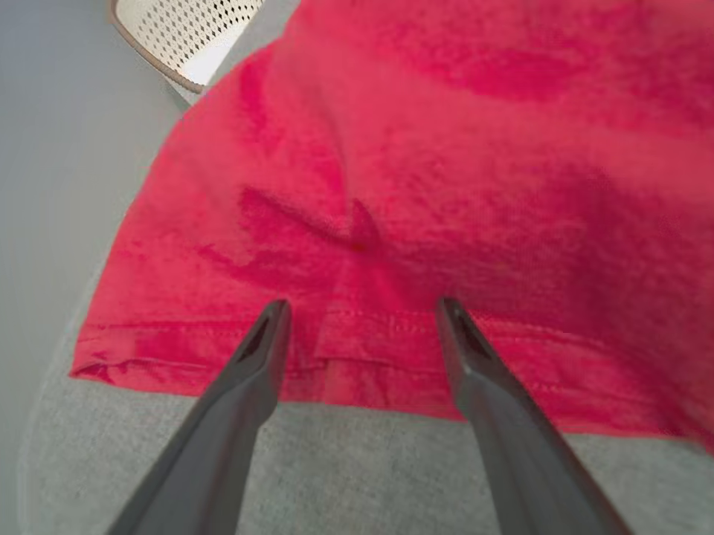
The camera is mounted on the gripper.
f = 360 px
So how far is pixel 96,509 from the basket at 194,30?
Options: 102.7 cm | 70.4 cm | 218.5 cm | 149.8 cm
70.4 cm
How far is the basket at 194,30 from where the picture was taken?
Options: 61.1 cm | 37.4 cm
61.1 cm
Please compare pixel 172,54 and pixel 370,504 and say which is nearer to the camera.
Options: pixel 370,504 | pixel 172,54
pixel 370,504
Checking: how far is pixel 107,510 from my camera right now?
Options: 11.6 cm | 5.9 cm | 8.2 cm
11.6 cm
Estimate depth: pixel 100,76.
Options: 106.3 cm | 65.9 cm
65.9 cm
